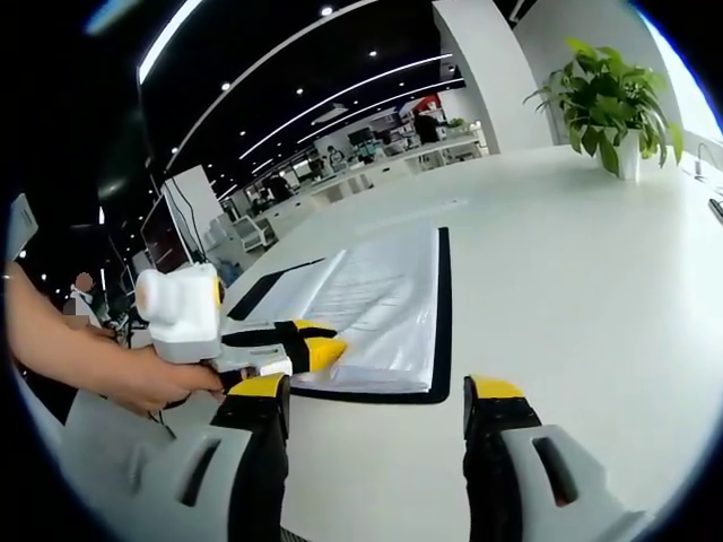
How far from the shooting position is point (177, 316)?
0.132 meters

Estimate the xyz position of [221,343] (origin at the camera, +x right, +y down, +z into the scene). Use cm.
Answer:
(-13.4, 6.1, 17.8)

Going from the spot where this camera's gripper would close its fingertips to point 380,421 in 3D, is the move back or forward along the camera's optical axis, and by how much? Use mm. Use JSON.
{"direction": "forward", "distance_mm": 36}

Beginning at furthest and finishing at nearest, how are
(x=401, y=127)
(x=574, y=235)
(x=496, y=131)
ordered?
(x=401, y=127) → (x=496, y=131) → (x=574, y=235)

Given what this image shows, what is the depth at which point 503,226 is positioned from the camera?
33.3 centimetres

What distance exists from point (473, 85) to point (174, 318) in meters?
3.077

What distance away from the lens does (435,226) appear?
433 millimetres

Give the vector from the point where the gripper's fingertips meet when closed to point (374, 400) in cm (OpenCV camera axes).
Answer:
(-0.1, 4.3, 5.6)

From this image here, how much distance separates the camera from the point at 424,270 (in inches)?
11.94

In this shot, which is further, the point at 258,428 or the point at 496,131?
the point at 496,131

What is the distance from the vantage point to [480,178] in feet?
1.983

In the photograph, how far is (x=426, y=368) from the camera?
0.177 m

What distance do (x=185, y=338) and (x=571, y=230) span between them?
45.2 cm

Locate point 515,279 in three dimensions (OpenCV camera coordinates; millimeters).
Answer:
(160, 4, 230)

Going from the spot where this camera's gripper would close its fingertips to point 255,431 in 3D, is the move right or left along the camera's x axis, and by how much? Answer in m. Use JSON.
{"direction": "left", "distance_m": 0.057}

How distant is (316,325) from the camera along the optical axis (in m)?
0.256

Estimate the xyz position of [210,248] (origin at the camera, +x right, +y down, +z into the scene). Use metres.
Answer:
(-2.838, -0.482, 3.517)

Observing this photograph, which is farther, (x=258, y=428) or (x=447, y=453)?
(x=447, y=453)

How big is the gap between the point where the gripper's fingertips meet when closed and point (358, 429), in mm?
72

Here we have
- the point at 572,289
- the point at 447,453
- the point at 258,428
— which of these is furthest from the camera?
the point at 572,289

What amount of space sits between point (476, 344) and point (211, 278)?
0.227 meters

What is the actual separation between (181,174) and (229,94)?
2010 millimetres

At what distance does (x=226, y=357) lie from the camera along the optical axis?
166mm

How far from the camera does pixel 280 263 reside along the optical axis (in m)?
0.639

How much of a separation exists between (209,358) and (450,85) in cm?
722.3

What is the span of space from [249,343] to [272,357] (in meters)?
0.039

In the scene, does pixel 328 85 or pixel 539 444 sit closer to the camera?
pixel 539 444
